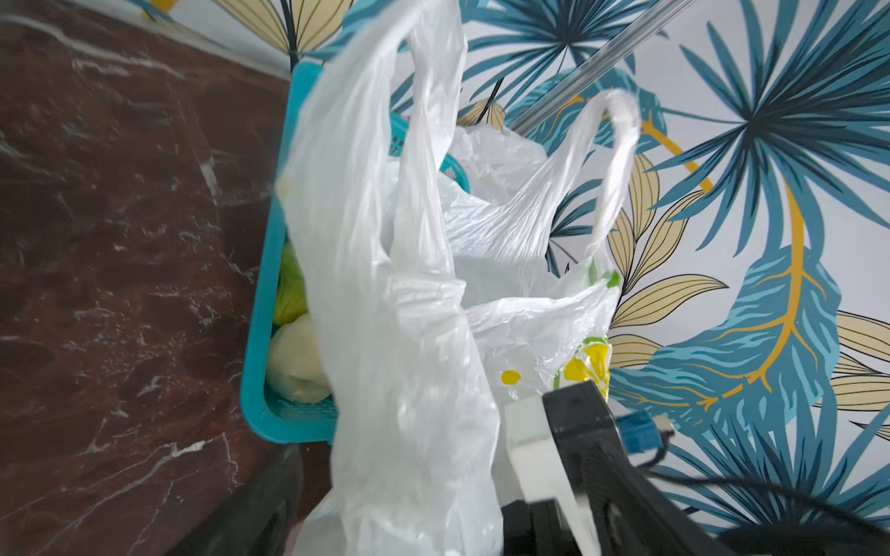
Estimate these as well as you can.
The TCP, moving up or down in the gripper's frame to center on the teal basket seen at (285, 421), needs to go 9.3 centimetres down.
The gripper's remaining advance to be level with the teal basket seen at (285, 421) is 8.8 centimetres.
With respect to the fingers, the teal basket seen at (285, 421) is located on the left.
